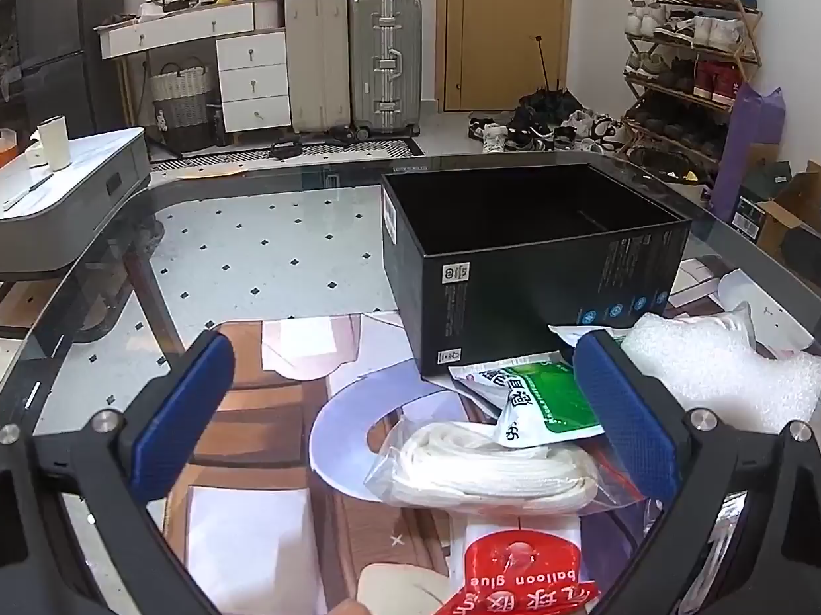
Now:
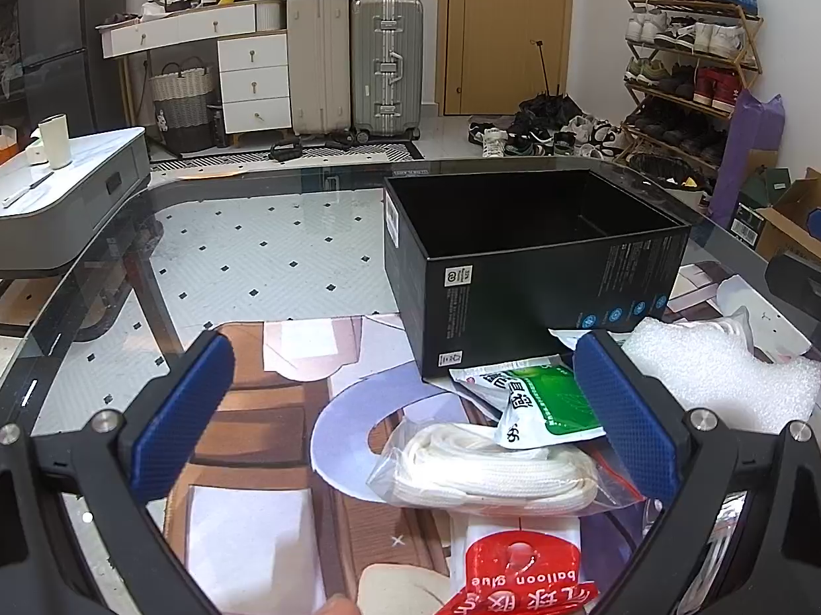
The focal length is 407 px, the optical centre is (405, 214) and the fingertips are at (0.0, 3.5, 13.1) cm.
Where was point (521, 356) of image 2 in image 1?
[521, 353]
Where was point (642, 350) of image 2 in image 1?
[642, 346]
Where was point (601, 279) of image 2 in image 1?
[600, 275]
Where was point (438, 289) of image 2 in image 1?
[436, 287]
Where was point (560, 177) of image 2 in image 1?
[559, 172]
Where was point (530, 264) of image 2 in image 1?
[529, 260]
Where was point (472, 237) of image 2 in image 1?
[470, 234]
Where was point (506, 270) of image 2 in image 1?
[504, 267]
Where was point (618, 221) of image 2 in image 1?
[618, 216]
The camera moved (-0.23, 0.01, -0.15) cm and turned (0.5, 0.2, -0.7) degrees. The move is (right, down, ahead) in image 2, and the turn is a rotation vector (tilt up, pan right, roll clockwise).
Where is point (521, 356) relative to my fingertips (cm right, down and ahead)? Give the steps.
Match in image 1: (521, 353)
Lens distortion: small
With the camera's turn undone = (521, 353) rotated by (-0.5, -0.2, 0.7) degrees = (518, 358)
Disparity in x = 518 − 521 = -3 px, too small to triangulate
Depth by eye ≈ 21.2 cm
Right of the camera ≈ 6.5 cm
Down from the camera ≈ 8.0 cm
Offset = (right, down, depth) − fingertips = (6.5, 8.0, 21.2) − (0.0, 3.5, 13.1) = (6.5, 4.5, 8.1) cm
Would closing now pinch that exact spot? no
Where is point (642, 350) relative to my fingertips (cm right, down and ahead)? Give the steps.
Match in image 1: (642, 346)
Lens distortion: too large to triangulate
Depth by eye ≈ 14.1 cm
Right of the camera ≈ 9.8 cm
Down from the camera ≈ 5.6 cm
Offset = (right, down, depth) − fingertips = (9.8, 5.6, 14.1) − (0.0, 3.5, 13.1) = (9.8, 2.1, 1.0) cm
Would closing now pinch that exact spot? no
